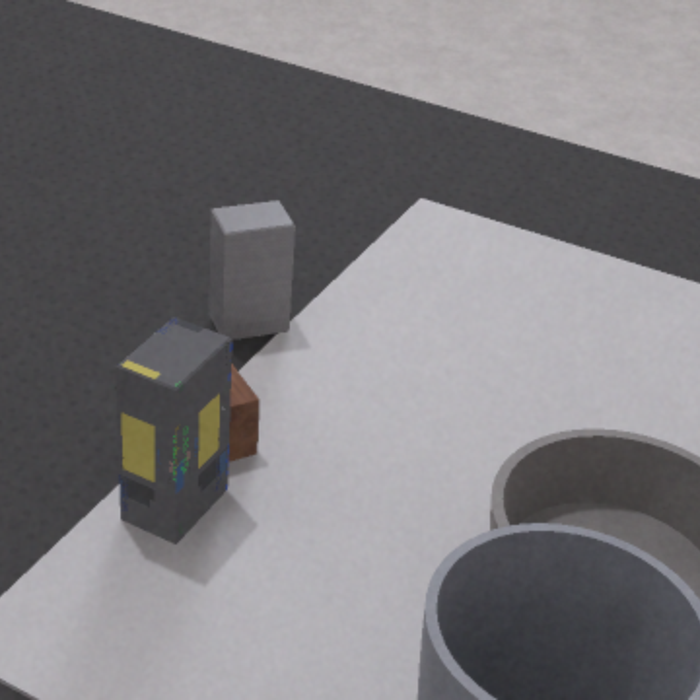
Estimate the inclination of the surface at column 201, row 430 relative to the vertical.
0 degrees.
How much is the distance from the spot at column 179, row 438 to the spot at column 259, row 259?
0.136 meters.
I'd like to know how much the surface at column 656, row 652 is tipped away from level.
87 degrees.
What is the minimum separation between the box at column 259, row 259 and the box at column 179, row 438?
0.088 meters.
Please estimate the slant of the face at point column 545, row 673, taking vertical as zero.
4 degrees.
